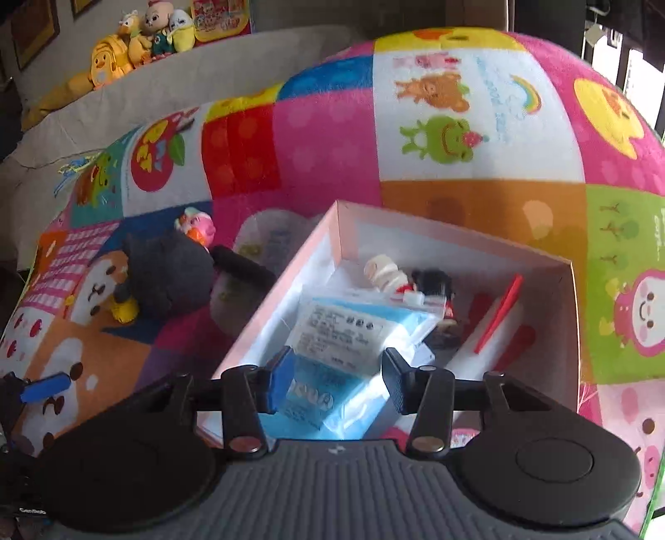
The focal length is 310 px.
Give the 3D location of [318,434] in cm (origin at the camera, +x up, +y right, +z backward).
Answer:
(-7.9, -0.9, -14.3)

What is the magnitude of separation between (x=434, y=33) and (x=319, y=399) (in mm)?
477

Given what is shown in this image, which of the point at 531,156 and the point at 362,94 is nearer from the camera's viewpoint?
the point at 531,156

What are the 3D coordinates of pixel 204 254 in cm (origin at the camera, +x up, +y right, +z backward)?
(2.2, -11.6, -25.4)

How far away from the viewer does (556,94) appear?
0.731ft

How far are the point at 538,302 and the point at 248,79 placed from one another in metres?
0.96

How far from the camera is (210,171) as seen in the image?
32.9 cm

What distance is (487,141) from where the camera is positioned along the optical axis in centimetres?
23.8

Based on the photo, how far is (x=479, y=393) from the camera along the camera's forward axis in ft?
0.27

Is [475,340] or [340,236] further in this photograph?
[340,236]

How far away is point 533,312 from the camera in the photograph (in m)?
0.21

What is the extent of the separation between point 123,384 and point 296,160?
0.27m

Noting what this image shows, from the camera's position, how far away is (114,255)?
1.144 feet

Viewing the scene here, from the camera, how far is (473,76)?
0.24 metres

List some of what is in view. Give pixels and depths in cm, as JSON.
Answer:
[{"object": "pink box", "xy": [457, 232], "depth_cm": 22.0}]

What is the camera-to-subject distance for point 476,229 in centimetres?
26.2

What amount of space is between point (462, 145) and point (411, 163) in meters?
0.05

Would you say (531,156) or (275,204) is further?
(275,204)
